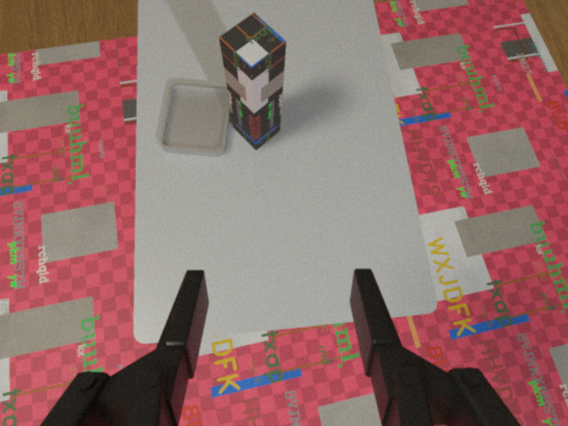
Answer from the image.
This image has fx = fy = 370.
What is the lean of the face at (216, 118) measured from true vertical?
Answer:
About 90 degrees.
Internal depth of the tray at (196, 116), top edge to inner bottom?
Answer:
About 8 mm.
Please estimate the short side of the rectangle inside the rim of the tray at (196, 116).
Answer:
About 76 mm.
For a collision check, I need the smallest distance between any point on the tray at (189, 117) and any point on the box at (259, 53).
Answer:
About 7 mm.
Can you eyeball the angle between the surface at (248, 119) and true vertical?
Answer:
About 0 degrees.
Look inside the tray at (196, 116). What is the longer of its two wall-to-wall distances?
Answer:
About 91 mm.
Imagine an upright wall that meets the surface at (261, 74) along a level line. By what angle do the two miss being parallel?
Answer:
About 0 degrees.
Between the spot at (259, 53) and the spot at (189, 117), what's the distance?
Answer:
About 189 mm.
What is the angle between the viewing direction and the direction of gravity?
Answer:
About 17 degrees.
